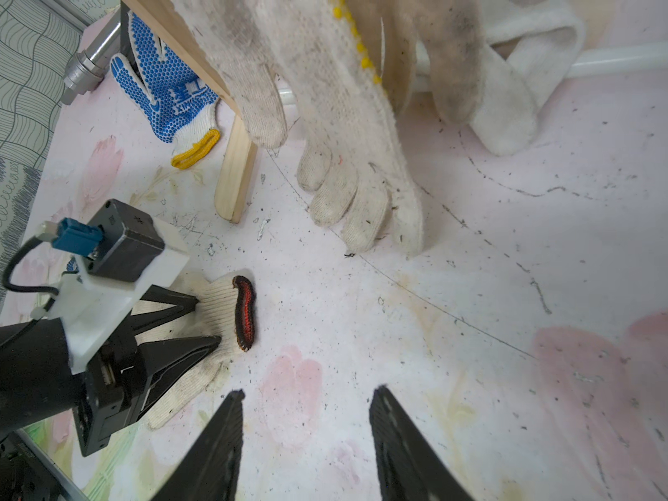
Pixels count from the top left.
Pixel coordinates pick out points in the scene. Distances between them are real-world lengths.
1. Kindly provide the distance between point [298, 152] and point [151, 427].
Roughly 29.1cm.
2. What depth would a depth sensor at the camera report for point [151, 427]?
Roughly 26.4cm.
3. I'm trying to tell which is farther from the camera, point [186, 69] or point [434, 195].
Point [186, 69].
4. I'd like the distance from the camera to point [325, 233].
Roughly 23.0cm.
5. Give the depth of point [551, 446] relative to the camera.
Roughly 15.7cm.
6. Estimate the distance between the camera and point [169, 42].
Roughly 18.9cm.
